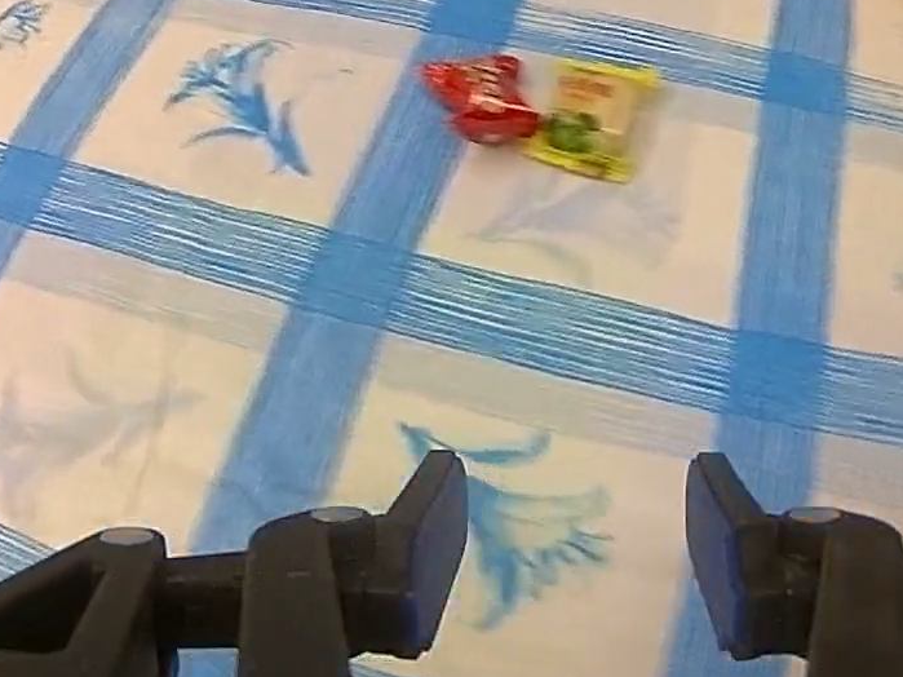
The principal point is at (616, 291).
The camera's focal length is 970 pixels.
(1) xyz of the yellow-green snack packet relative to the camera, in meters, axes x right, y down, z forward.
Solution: (0.003, -0.036, 0.287)
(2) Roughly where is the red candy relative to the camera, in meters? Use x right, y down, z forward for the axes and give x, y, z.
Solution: (-0.030, -0.042, 0.285)
